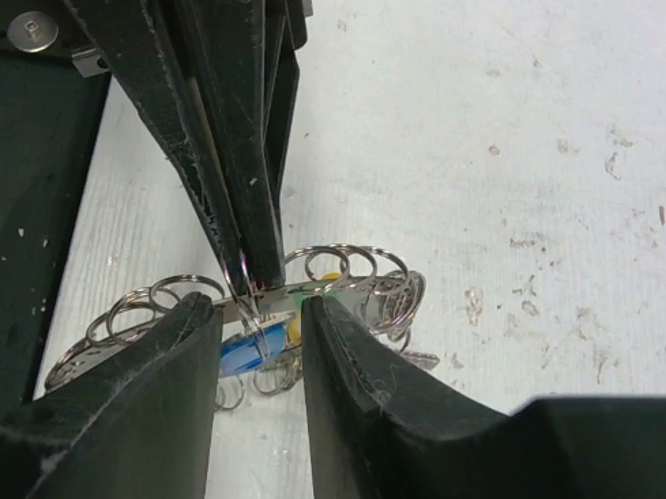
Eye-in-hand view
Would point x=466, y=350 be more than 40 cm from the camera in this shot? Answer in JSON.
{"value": false}
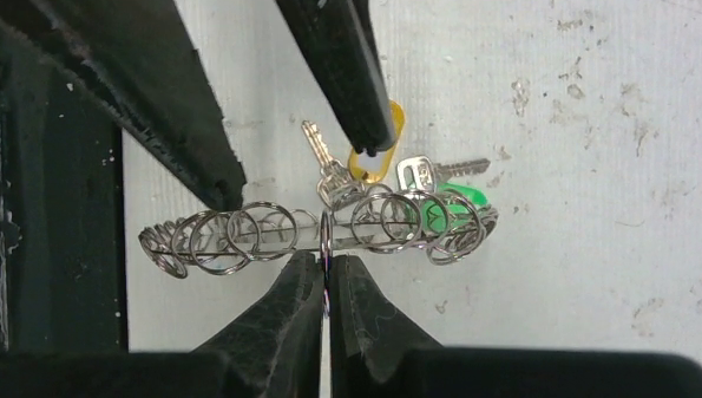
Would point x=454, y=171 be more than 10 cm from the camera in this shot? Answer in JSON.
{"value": true}
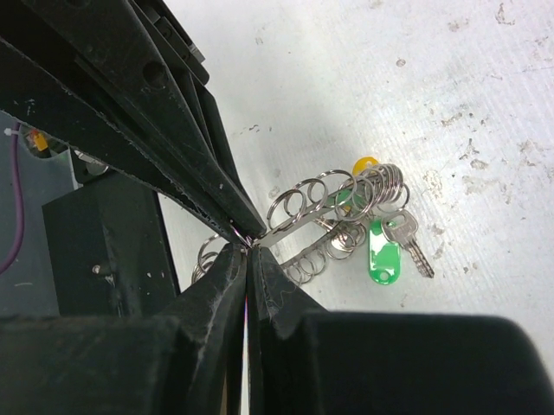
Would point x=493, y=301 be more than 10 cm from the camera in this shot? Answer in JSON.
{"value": true}
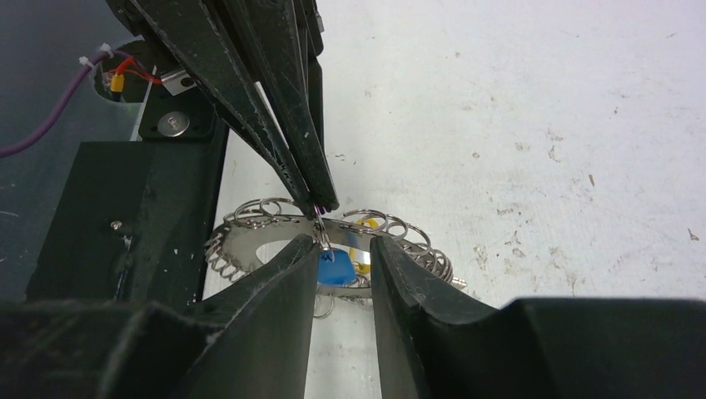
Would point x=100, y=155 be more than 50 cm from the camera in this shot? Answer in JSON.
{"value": false}
